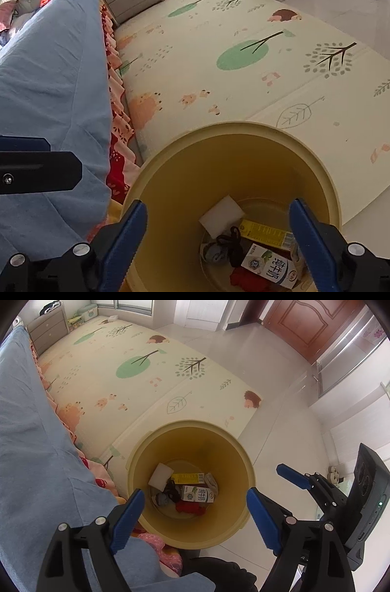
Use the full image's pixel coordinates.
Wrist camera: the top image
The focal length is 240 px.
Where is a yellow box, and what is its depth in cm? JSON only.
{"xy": [266, 233], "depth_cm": 44.2}
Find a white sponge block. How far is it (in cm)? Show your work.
Pixel: (221, 216)
Endpoints: (205, 230), (238, 205)
Apparent size = sqrt((238 - 205)^2 + (230 - 205)^2) = 41 px
Actual size ≈ 8.4 cm
Depth = focal length * actual size / apparent size = 240 * 8.4 / 41 = 49.2 cm
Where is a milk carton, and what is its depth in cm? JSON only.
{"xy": [269, 267], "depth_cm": 40.3}
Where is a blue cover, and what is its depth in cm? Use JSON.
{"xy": [35, 82], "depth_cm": 30.6}
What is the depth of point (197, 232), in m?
0.48
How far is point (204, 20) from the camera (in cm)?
114.1
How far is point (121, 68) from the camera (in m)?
1.13
